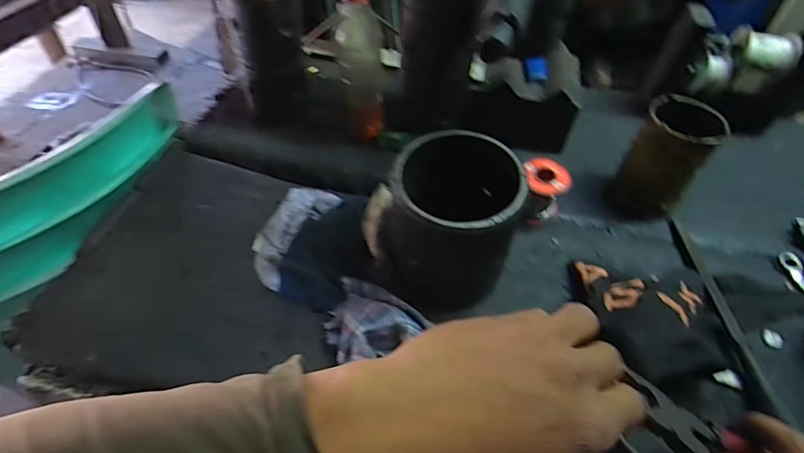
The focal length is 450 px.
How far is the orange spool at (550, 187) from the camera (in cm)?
49.1
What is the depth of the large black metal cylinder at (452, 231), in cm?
41.1
